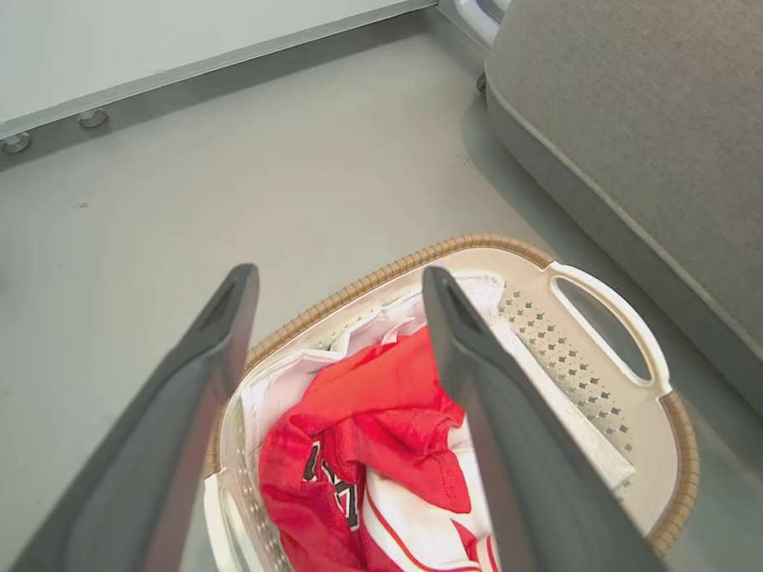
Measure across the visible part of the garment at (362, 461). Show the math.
Physical span ≈ 13.6 cm
Edges: (260, 484), (448, 442)
Span in pixels = √((448 − 260)² + (484 − 442)²) = 193 px
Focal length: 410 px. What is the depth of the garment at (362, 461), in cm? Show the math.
Distance from the camera = focal length × physical span / span in pixels = 410 × 13.6 / 193 = 28.9 cm
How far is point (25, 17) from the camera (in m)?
0.396
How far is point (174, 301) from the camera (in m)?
0.453
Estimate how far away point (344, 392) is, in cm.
29.0
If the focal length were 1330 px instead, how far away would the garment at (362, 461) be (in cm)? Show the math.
Distance from the camera = focal length × physical span / span in pixels = 1330 × 13.6 / 193 = 93.7 cm
